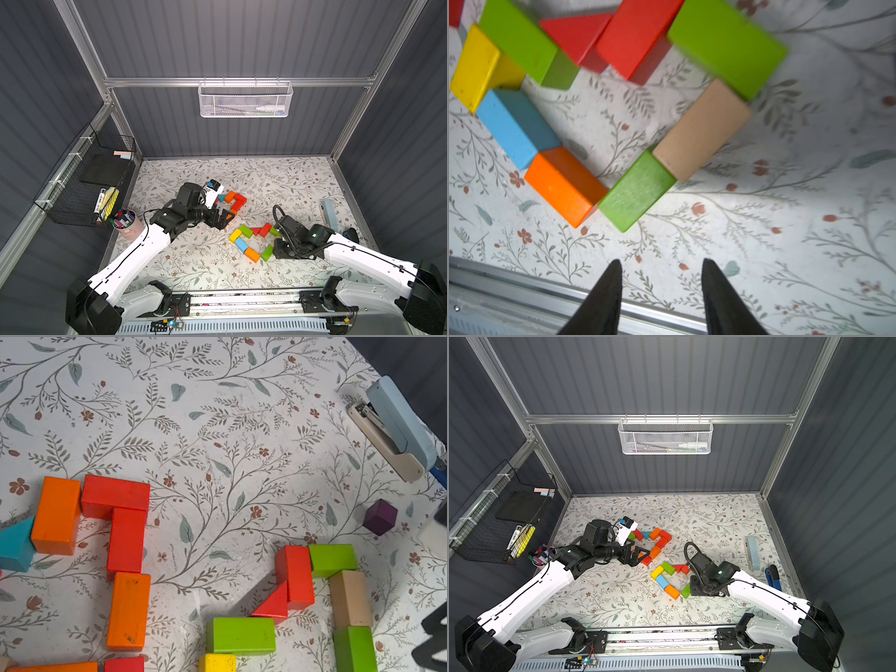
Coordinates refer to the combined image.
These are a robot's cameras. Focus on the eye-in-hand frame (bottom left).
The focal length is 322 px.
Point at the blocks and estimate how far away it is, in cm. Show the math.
Position in the image: (127, 611)
Edges: (111, 610), (147, 614)
Size in the image = sqrt((147 - 111)^2 + (614 - 610)^2) = 36 px
True size ≈ 2.9 cm
Distance from the camera = focal length * true size / size in the image = 322 * 2.9 / 36 = 25.9 cm
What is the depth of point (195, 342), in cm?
46.6
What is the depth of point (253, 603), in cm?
34.2
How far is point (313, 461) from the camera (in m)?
0.452
